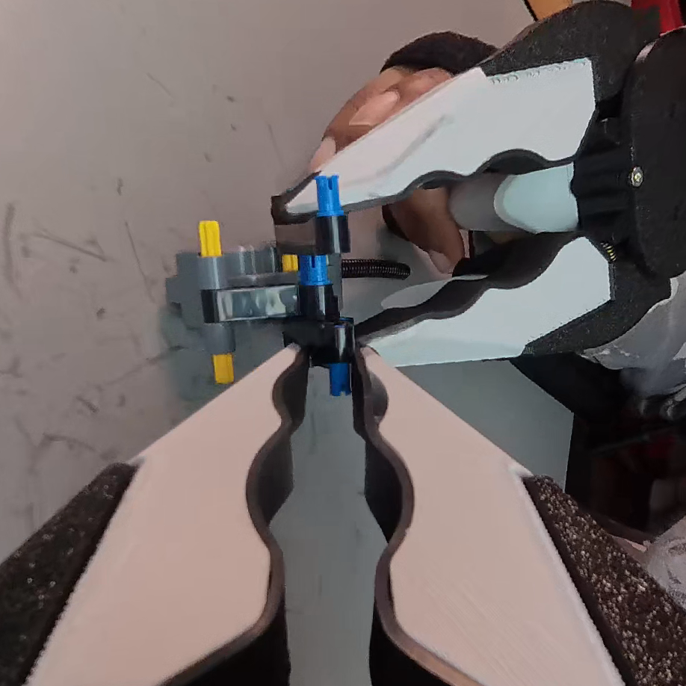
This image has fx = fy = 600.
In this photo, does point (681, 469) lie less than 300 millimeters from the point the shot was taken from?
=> no
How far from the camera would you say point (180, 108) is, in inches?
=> Its depth is about 9.0 inches.
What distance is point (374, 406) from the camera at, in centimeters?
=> 11.5 centimeters.
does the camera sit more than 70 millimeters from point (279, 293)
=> yes
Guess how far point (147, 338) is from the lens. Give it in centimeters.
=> Approximately 18.2 centimeters.
